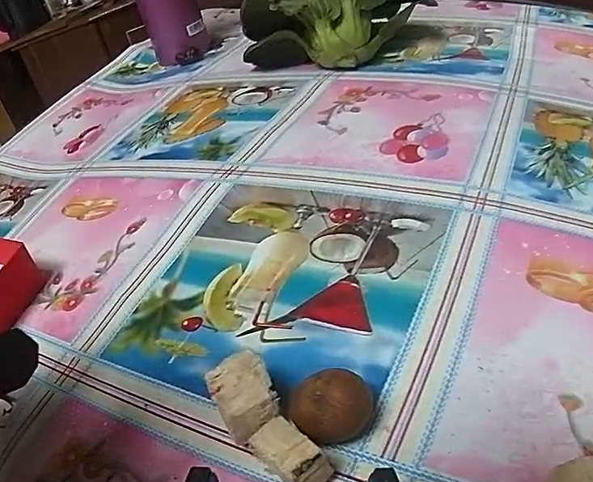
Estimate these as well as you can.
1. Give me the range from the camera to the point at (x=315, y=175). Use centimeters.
26.8 centimeters
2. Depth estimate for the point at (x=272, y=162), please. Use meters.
0.289 meters
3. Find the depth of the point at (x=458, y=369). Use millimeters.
161 millimeters
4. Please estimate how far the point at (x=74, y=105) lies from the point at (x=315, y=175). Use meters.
0.329 meters
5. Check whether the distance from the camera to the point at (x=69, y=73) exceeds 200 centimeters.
no
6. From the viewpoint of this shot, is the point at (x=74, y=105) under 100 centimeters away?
yes
